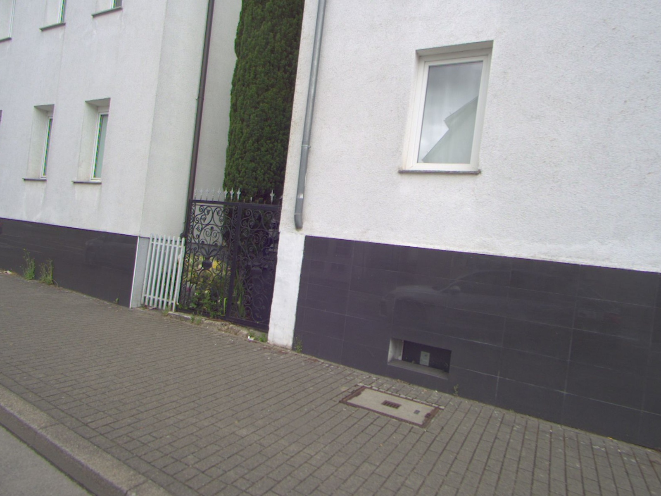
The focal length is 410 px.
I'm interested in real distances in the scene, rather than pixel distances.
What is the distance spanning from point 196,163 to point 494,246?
5.44m

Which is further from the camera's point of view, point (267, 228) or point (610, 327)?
point (267, 228)

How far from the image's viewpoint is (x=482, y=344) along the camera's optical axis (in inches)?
166

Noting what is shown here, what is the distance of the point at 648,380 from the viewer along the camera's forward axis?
3.57 metres

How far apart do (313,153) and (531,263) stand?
2946 millimetres

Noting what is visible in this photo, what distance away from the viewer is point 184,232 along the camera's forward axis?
7.43 meters

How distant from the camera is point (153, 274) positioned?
694cm

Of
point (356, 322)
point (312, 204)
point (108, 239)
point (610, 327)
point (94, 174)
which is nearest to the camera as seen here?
point (610, 327)

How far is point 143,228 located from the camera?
682 centimetres

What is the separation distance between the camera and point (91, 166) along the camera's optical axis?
795 centimetres

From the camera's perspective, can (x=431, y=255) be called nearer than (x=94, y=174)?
Yes

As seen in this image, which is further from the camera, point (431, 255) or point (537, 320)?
point (431, 255)

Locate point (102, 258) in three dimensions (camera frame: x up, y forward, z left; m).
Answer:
(-0.18, 7.20, 4.00)

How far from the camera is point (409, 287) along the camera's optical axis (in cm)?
462

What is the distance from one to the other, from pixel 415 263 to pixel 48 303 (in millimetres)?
5793

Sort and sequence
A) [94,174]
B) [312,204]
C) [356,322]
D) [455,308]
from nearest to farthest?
[455,308] < [356,322] < [312,204] < [94,174]

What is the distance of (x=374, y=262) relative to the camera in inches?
191

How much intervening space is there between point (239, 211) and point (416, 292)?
315cm

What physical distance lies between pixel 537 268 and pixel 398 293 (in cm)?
146

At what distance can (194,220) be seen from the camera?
297 inches

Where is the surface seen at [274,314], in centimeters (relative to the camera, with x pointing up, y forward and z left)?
(-87, 553, 77)

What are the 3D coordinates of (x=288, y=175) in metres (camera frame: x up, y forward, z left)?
(0.95, 5.57, 0.56)

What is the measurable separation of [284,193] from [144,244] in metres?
2.52
